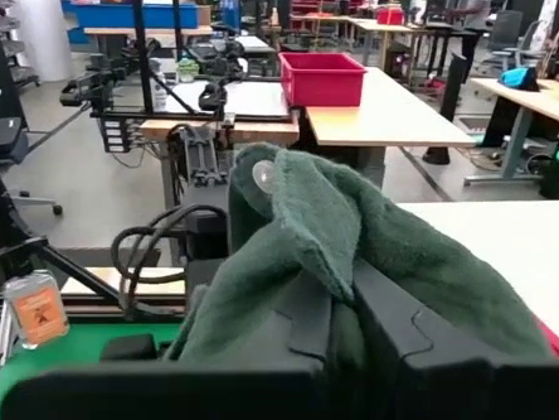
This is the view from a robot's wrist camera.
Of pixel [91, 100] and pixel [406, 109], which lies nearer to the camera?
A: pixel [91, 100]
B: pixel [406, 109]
A
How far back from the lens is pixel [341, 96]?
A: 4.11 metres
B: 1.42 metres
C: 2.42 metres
C
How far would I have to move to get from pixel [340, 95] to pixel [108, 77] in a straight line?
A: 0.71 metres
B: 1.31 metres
B
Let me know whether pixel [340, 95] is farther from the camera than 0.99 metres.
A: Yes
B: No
A
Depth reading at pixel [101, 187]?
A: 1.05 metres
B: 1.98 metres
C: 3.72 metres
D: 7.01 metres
C
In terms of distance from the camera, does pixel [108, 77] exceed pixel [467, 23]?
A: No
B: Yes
A
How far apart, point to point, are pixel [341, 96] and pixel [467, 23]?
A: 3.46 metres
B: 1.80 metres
A
